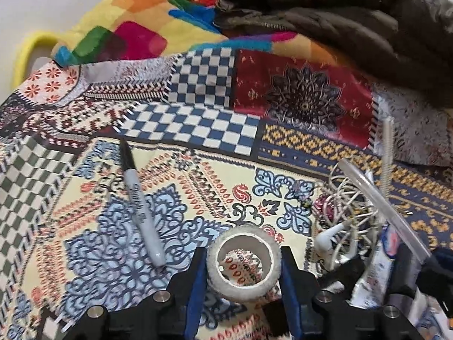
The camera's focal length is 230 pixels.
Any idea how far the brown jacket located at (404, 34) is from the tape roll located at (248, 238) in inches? 13 inches
